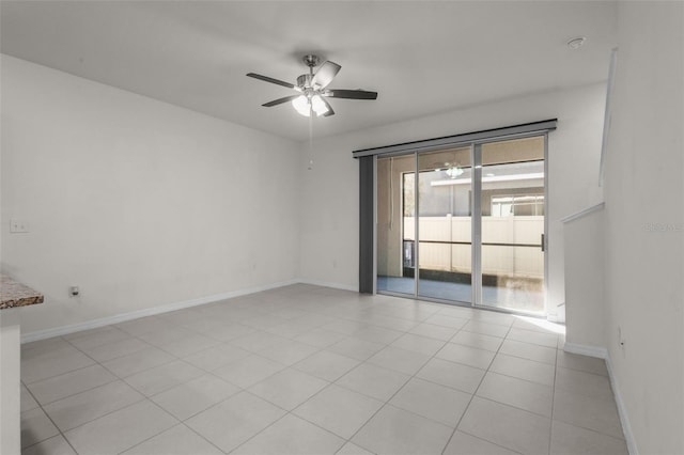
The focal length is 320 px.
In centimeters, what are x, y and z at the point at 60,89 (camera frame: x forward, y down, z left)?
(335, -146, 297)

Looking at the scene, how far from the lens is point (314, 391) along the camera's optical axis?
2.25m

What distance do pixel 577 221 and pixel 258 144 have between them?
466 centimetres

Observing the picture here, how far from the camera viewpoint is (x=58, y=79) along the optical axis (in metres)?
3.34

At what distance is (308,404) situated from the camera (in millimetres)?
2092

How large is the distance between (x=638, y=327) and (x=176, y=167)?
484 cm

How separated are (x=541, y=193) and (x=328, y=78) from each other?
3035 millimetres

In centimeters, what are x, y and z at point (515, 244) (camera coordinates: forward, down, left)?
(417, 22, -228)

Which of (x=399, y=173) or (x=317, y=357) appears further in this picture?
(x=399, y=173)

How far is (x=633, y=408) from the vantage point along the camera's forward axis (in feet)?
5.19

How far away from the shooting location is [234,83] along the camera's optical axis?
12.1ft

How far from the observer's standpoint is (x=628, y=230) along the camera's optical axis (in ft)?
5.55

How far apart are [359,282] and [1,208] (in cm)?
443

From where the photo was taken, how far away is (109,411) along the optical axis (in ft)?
6.57

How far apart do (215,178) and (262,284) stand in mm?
1965

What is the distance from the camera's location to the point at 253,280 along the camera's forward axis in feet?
17.8

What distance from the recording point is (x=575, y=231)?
2879mm

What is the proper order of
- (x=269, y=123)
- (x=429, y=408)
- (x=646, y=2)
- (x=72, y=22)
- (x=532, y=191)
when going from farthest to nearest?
(x=269, y=123)
(x=532, y=191)
(x=72, y=22)
(x=429, y=408)
(x=646, y=2)

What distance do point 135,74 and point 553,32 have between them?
4.08 m

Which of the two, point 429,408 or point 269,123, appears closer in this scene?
point 429,408

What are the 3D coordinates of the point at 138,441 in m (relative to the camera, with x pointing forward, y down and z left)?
(1.73, 1.17, 1.11)

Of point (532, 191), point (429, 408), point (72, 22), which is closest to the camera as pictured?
point (429, 408)
